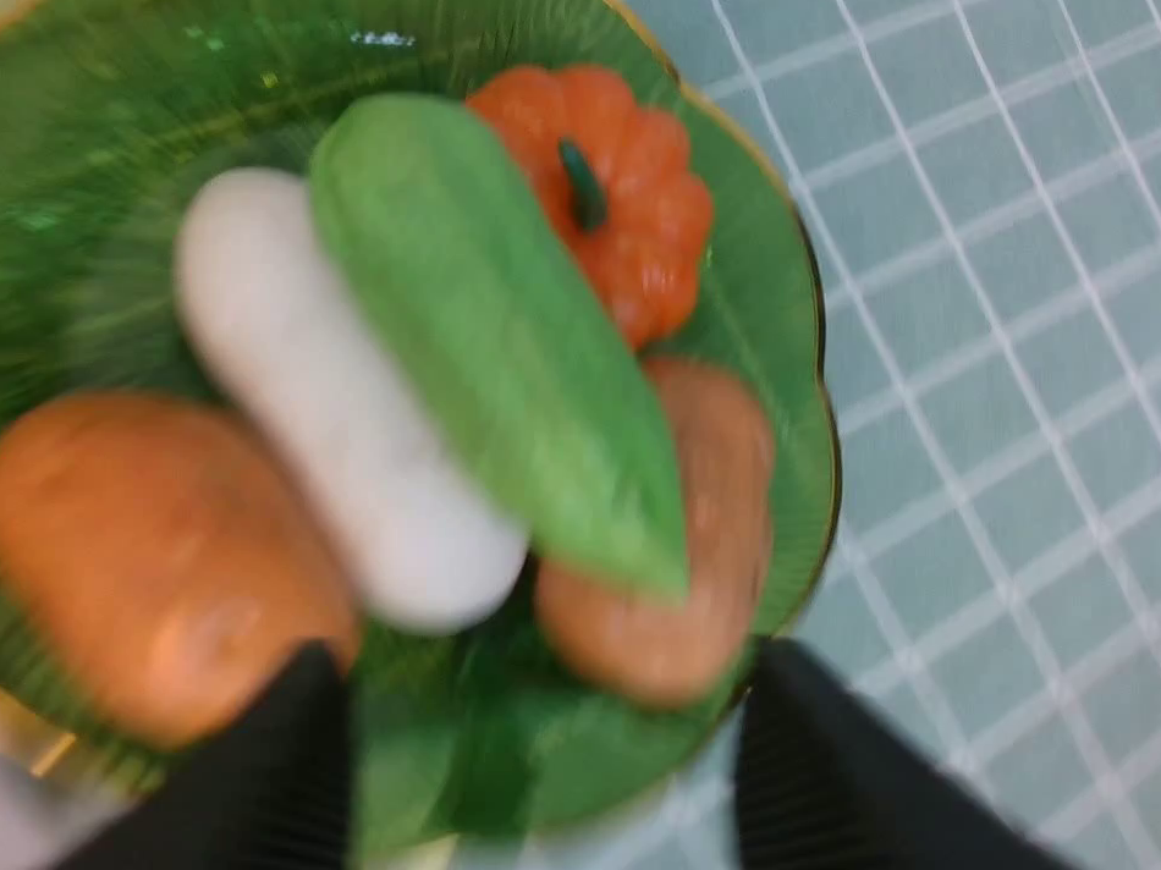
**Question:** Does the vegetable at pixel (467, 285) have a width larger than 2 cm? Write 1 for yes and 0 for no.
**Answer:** 1

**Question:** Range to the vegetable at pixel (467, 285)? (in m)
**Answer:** 0.228 m

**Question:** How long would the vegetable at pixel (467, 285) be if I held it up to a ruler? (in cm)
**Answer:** 12.3 cm

